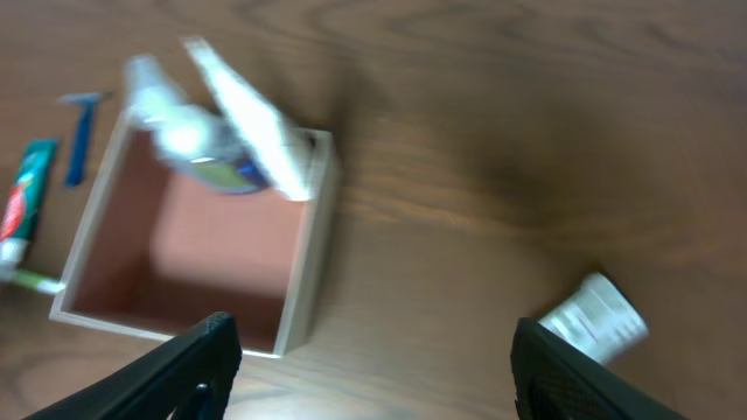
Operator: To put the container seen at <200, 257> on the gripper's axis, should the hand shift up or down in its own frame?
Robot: down
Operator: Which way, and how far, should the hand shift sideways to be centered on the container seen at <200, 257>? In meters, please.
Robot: 0.18 meters to the left
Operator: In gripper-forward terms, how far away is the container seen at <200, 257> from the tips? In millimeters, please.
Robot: 269 millimeters
